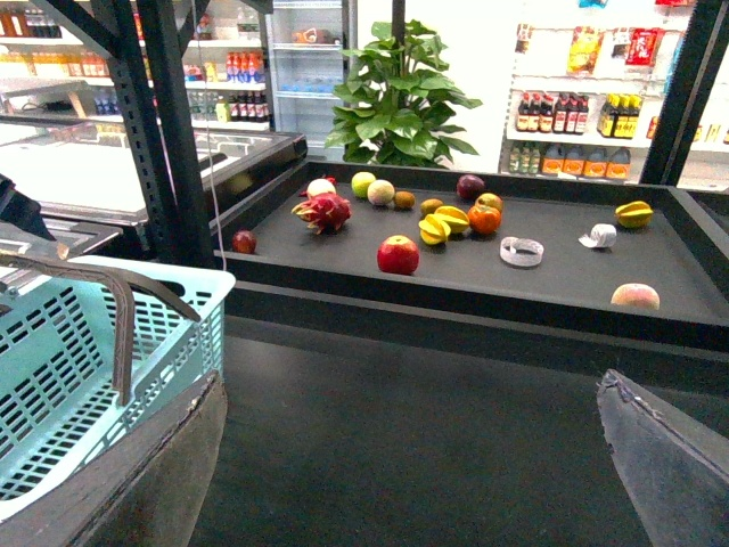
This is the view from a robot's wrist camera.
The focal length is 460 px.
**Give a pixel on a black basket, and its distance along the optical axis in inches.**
The camera can't see the black basket from here.

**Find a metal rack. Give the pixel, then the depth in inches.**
column 161, row 125, 31.8 inches

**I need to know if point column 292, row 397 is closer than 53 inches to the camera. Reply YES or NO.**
YES

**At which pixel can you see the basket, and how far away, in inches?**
column 70, row 366, 26.0 inches

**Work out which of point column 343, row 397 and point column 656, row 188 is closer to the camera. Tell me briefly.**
Should be point column 343, row 397.

